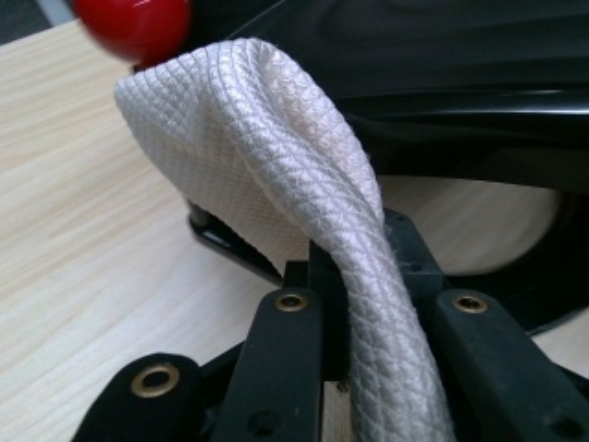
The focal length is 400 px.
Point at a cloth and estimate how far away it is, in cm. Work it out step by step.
Position in the image: (284, 146)
Edges: (185, 55), (450, 417)
Size in pixels = √((450 - 185)² + (417 - 55)²) = 449 px
Physical size ≈ 9.2 cm
Distance = focal length × physical size / size in pixels = 400 × 9.2 / 449 = 8.2 cm
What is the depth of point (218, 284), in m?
0.223
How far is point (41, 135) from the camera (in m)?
0.264
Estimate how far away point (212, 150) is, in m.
0.098
